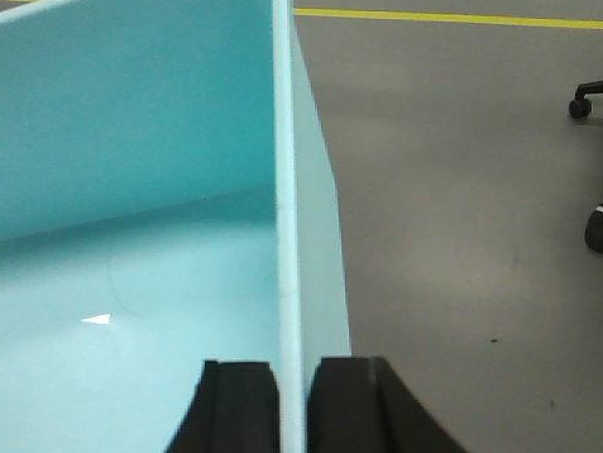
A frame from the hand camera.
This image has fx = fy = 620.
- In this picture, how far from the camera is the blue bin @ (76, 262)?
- approx. 26.9 cm
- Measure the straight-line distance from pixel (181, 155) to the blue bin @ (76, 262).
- approx. 6.9 cm
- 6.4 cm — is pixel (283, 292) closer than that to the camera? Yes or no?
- no
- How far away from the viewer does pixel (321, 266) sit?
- approx. 17.1 cm
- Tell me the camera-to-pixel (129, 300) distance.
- approx. 25.1 cm
